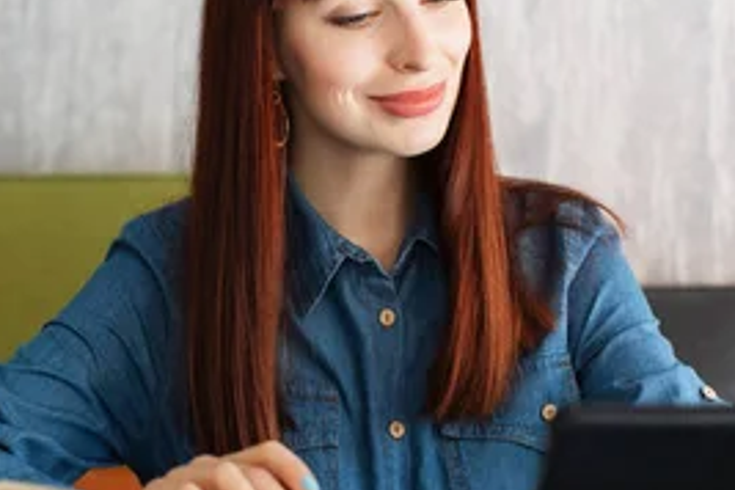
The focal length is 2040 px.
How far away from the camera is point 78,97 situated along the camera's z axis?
2.30 m

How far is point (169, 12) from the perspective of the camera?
2273 mm

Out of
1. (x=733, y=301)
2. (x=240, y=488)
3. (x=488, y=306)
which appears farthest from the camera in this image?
(x=733, y=301)

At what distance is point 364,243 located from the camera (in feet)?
5.16

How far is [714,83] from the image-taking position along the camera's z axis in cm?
217

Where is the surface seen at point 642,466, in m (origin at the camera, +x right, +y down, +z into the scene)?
(0.13, 0.10, 0.95)

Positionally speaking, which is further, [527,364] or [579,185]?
[579,185]

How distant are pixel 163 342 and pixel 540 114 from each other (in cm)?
76

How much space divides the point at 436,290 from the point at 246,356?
0.16 metres

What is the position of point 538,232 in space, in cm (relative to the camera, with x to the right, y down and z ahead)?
(13, -1, 161)

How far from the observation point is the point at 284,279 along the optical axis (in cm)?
156

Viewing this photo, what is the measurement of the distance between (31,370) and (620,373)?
1.44 ft

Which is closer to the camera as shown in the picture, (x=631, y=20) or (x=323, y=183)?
(x=323, y=183)

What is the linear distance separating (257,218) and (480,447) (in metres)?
0.24

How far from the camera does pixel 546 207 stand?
1.62 m

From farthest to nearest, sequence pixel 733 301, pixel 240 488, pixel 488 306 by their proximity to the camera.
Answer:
pixel 733 301
pixel 488 306
pixel 240 488

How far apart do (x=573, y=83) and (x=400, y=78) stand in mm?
761

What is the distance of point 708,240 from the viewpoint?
218cm

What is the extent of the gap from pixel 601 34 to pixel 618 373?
716 mm

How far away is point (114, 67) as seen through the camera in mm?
2285

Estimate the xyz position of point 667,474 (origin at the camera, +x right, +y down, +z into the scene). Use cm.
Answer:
(14, 11, 96)

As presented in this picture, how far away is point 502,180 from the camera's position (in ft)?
5.37
